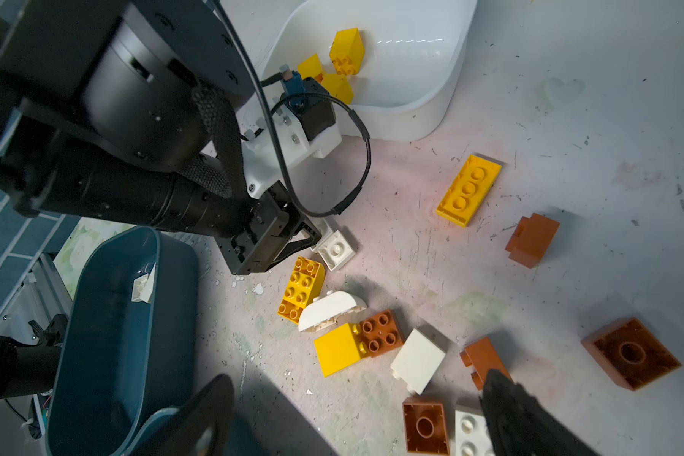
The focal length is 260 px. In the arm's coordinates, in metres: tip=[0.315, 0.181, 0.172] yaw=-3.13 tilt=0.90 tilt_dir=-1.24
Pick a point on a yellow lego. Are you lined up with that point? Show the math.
Yellow lego: at (462, 200)
Spot straight below the gripper: (411, 361)
Error right in the picture ~ 0.061 m
Error up in the picture ~ 0.135 m
Picture right, in the arm's axes = (cos(yaw), sin(yaw)) = (cos(-3.13), sin(-3.13)) = (-1.000, -0.012)
Picture up, in the arm's axes = (-sin(yaw), cos(yaw)) = (0.012, -1.000)
Move = error right * picture right + error up * picture up = 0.061 * (-1.000, -0.012) + 0.135 * (0.012, -1.000) = (-0.059, -0.136) m
New position = tip + move = (0.315, 0.181) + (-0.059, -0.136) = (0.256, 0.045) m
Length of the move = sqrt((-0.059)**2 + (-0.136)**2) = 0.148 m
Lined up (within 0.02 m)? 0.148 >= 0.02, so no
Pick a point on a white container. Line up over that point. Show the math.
White container: at (411, 32)
Spot straight below the gripper: (411, 361)
Error right in the picture ~ 0.034 m
Error up in the picture ~ 0.361 m
Picture right, in the arm's axes = (cos(yaw), sin(yaw)) = (cos(-3.13), sin(-3.13)) = (-1.000, -0.012)
Picture up, in the arm's axes = (-sin(yaw), cos(yaw)) = (0.012, -1.000)
Move = error right * picture right + error up * picture up = 0.034 * (-1.000, -0.012) + 0.361 * (0.012, -1.000) = (-0.030, -0.361) m
New position = tip + move = (0.315, 0.181) + (-0.030, -0.361) = (0.285, -0.180) m
Length of the move = sqrt((-0.030)**2 + (-0.361)**2) = 0.362 m
Lined up already (within 0.02 m)? 0.362 >= 0.02, so no
